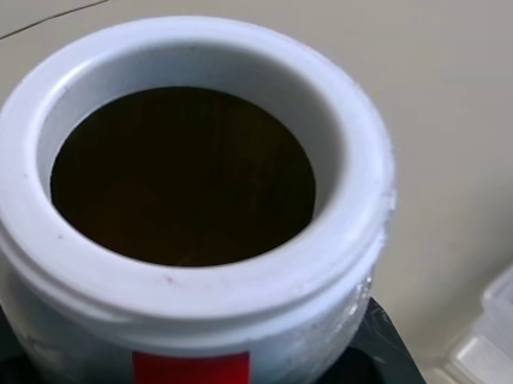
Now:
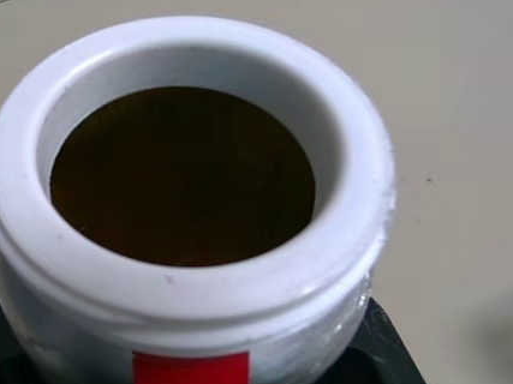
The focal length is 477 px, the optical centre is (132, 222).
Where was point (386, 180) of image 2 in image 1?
on the gripper
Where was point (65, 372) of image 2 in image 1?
on the gripper
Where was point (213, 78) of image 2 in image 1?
moved
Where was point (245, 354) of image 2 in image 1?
on the gripper
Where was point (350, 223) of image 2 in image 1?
on the gripper
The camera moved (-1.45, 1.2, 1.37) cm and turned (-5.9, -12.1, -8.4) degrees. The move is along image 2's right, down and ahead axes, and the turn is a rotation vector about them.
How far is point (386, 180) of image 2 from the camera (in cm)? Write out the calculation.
Match in image 1: it moves with the camera, so can't triangulate
Estimated depth ≈ 6.5 cm
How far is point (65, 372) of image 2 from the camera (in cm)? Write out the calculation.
Match in image 1: it moves with the camera, so can't triangulate
Estimated depth ≈ 7.2 cm
